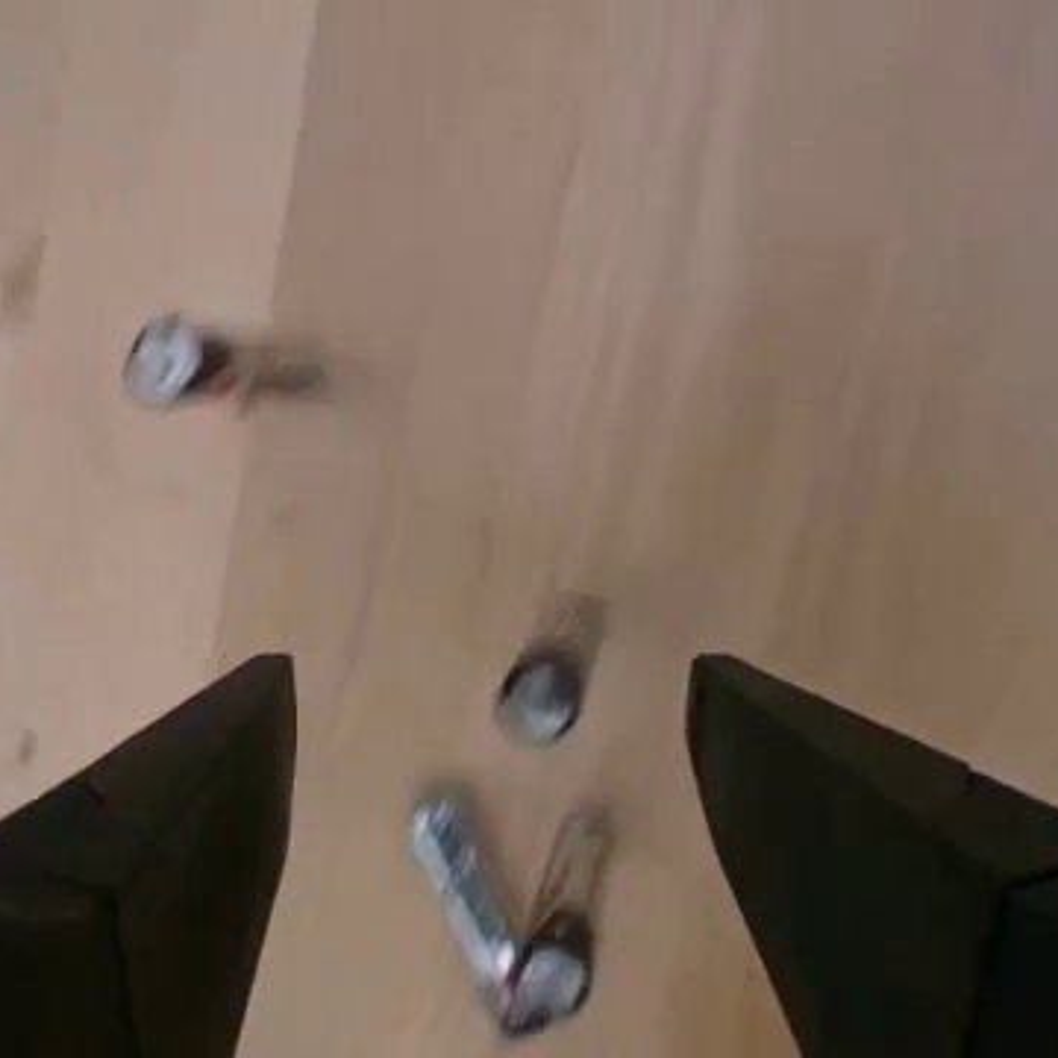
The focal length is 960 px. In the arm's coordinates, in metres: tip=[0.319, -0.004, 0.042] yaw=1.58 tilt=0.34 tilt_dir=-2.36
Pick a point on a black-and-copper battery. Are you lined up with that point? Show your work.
Black-and-copper battery: at (548, 677)
Going straight down, the gripper lands at: (555, 625)
Error right in the picture ≈ -0.001 m
Error up in the picture ≈ -0.009 m
Picture right, in the arm's axes = (cos(yaw), sin(yaw)) = (cos(1.58), sin(1.58)) = (-0.009, 1.000)
Picture up, in the arm's axes = (-sin(yaw), cos(yaw)) = (-1.000, -0.009)
Move = error right × picture right + error up × picture up = -0.001 × (-0.009, 1.000) + (-0.009) × (-1.000, -0.009) = (0.009, -0.001) m
Goal = tip + move = (0.319, -0.004) + (0.009, -0.001) = (0.328, -0.005) m
Distance to move = √(0.009² + (-0.001)²) = 0.009 m
Lined up (within 0.02 m)? 0.009 < 0.02, so yes
